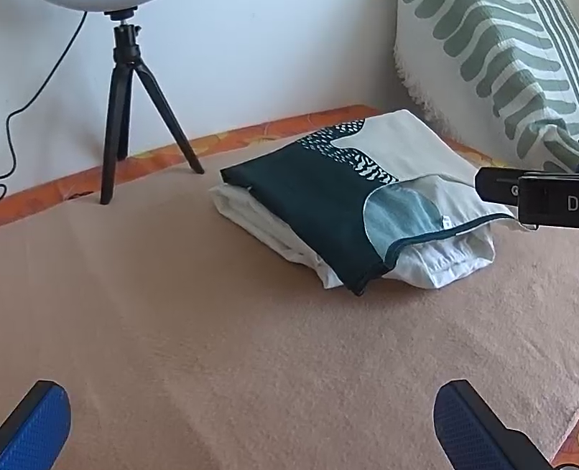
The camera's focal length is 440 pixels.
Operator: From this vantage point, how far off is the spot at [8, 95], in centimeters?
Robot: About 45cm from the camera.
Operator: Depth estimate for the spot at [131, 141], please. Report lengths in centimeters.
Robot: Its depth is about 59cm.
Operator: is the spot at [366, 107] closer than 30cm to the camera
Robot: no
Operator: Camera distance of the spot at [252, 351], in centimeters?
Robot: About 30cm from the camera.
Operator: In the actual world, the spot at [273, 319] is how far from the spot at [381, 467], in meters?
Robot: Around 0.14m.
